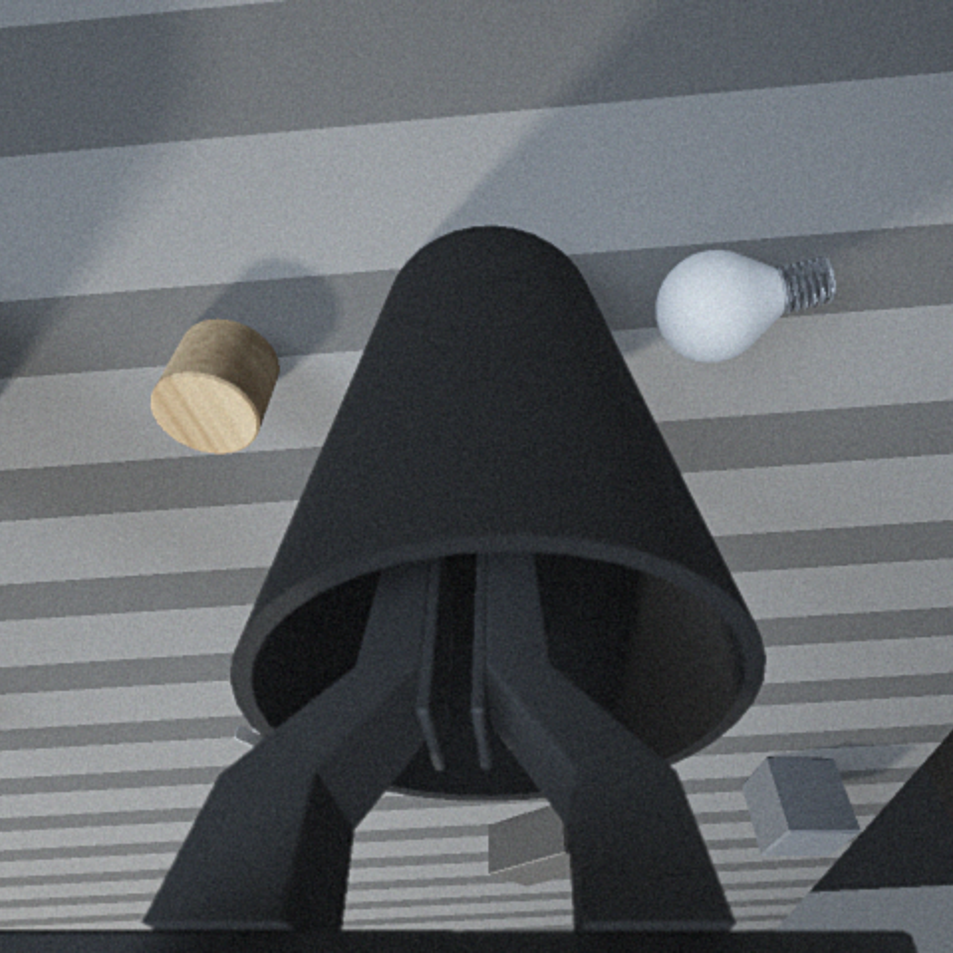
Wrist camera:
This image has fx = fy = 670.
**Question:** Estimate depth: the block at (x=529, y=848). Report lengths in m. Digits only.
**Answer:** 0.432

**Question:** Along the tool's pointing axis, how far past the tip is the bulb at (x=733, y=300)? Report lengths in m. Digits only.
**Answer:** 0.074

**Question:** What forward advance puts the fingertips level with the cylinder at (x=217, y=388)? Report lengths in m. Digits only.
**Answer:** 0.067

**Question:** Is the bulb at (x=733, y=300) right of the gripper or left of it?
**Answer:** right

**Question:** Tell me the gap between the fingertips and the cube at (x=799, y=807). Report lengths in m. Digits only.
**Answer:** 0.358

**Question:** If the gripper moves 0.03 m in the direction it points, is it still short of the spot at (x=668, y=594), or not? Return a boolean.
**Answer:** False

**Question:** How far to the left or right of where the gripper is pointing is the cylinder at (x=217, y=388)? Report lengths in m. Digits only. Positive means right.
**Answer:** -0.066

